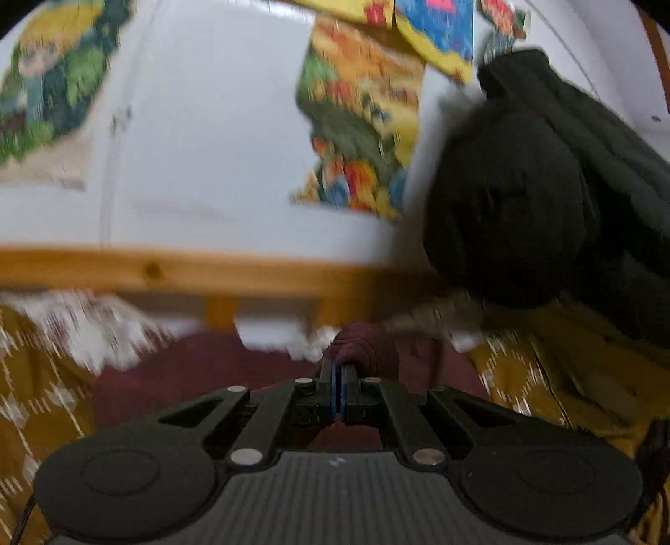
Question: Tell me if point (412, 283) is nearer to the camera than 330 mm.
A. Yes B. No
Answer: B

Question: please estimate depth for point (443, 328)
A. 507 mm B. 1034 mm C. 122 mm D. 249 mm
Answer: A

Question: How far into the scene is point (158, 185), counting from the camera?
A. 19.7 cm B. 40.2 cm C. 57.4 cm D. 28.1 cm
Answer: B

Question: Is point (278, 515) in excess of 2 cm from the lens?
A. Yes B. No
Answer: A

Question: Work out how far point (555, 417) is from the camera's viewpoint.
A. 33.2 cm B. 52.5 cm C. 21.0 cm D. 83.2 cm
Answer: A

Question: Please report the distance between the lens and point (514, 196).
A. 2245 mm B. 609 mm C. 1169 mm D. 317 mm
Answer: D

